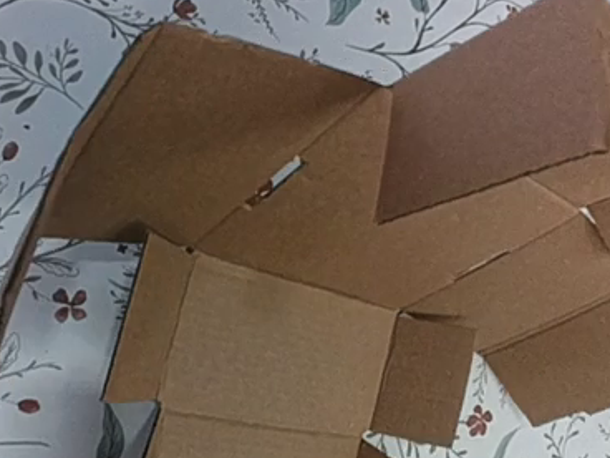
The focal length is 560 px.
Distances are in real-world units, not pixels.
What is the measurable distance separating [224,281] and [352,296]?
60 millimetres

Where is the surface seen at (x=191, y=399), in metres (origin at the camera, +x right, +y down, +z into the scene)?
(-0.043, 0.067, 0.213)

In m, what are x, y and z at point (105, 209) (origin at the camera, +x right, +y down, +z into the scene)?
(-0.065, -0.006, 0.175)

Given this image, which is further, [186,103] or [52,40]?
[52,40]

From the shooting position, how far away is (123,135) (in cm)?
13.4

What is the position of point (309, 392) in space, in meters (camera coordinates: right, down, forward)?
(0.003, 0.070, 0.238)

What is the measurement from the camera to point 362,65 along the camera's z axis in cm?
28.5

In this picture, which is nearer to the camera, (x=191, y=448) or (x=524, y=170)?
(x=524, y=170)

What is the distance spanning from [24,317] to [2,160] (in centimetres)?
6.2

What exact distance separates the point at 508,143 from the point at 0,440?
19.3cm

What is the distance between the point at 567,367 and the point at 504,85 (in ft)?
0.689

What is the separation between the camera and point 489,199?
178 millimetres

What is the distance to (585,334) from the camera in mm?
253

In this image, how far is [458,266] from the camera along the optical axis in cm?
22.0

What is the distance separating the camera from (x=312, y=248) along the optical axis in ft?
0.684

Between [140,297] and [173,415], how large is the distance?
4.9 centimetres

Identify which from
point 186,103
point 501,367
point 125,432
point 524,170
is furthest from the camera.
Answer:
point 501,367

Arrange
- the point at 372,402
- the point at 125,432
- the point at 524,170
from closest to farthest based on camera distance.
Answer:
the point at 524,170 → the point at 125,432 → the point at 372,402

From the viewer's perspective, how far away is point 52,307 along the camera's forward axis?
0.642 feet

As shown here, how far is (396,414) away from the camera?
251mm

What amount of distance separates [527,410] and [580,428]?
0.236 feet

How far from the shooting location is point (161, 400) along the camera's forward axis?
20.7cm

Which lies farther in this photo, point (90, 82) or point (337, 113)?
point (90, 82)
